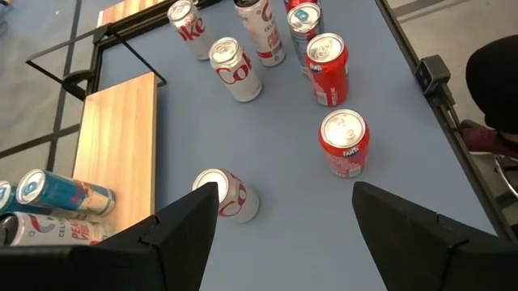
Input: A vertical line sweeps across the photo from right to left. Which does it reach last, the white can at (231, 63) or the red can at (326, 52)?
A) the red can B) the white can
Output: B
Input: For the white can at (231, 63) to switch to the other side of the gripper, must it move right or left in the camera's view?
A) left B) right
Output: B
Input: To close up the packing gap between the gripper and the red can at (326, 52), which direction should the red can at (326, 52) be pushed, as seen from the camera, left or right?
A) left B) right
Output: A
